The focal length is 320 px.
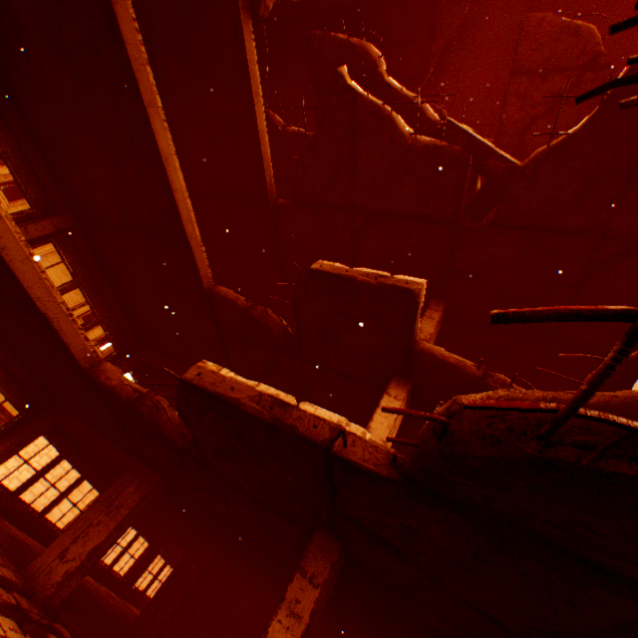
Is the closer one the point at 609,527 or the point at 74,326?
the point at 609,527

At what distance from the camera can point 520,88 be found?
9648 mm

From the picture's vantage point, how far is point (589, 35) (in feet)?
27.7

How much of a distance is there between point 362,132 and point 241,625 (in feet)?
44.3

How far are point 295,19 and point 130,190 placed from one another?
31.9ft

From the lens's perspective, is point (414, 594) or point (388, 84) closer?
point (414, 594)

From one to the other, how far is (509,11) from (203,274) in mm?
13662

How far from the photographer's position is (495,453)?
1.41m

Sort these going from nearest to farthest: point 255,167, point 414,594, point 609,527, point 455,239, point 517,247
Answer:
point 609,527 < point 414,594 < point 517,247 < point 455,239 < point 255,167

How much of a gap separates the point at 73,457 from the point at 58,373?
5.68m

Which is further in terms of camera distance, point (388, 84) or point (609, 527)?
point (388, 84)

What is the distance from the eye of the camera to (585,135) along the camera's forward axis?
527 centimetres

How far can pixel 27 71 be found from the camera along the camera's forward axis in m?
6.64

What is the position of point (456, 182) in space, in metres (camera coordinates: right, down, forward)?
(2.83, -2.81, 6.58)

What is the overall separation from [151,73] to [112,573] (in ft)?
59.1

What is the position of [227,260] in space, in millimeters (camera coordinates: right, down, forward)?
(-3279, -2097, 11469)

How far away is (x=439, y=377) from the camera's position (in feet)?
18.6

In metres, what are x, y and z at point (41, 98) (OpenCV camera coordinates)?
(-6.00, -4.78, 6.90)

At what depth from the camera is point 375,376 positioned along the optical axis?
661 centimetres

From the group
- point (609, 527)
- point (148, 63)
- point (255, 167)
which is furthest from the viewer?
point (255, 167)

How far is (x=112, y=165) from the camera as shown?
275 inches

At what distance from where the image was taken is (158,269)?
27.6 feet

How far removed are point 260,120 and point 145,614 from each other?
569 inches
